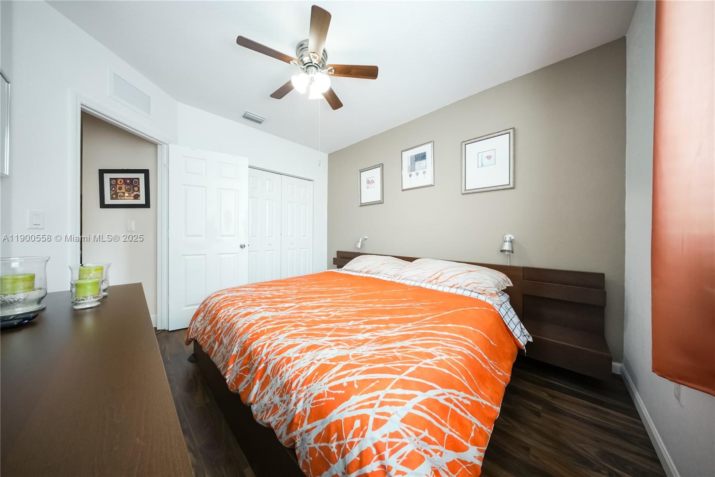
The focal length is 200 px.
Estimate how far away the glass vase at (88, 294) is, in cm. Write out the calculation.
Edge pixels: (71, 294), (102, 294)
Real size ≈ 11.5 cm
Size in the image = 102 − 71 = 31 px
Depth = focal length × real size / size in the image = 200 × 11.5 / 31 = 74.2 cm
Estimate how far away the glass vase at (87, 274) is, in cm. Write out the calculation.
Edge pixels: (70, 279), (108, 279)
Real size ≈ 17.1 cm
Size in the image = 108 − 70 = 38 px
Depth = focal length × real size / size in the image = 200 × 17.1 / 38 = 90.0 cm
